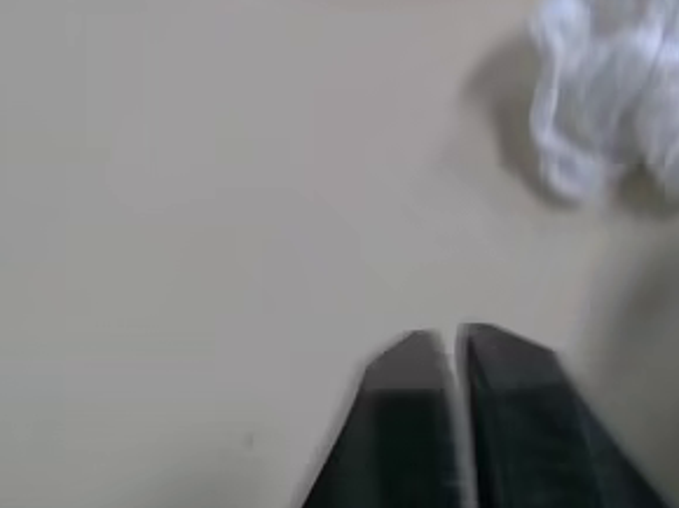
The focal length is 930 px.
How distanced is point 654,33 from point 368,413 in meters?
0.12

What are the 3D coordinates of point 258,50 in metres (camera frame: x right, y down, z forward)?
(-0.019, -0.048, 0.222)

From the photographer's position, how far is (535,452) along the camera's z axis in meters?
0.07

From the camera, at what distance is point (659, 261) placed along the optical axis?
0.17 metres

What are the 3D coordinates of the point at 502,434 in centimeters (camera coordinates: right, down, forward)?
(1.3, 1.4, 7.1)

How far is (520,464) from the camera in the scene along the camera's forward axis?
6.8cm

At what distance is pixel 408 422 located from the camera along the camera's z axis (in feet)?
0.24

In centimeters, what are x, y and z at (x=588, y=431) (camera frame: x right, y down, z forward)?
(1.9, 1.4, 7.1)

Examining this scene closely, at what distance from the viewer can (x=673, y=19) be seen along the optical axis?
6.65 inches

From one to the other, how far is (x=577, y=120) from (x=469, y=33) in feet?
0.15

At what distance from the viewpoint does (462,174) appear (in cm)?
19.3

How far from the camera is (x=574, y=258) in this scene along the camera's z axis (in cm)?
17.9

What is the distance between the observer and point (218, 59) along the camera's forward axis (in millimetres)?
222

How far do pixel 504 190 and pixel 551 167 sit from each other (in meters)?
0.01

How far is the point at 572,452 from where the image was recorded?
0.07 meters

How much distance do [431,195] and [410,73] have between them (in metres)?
0.03
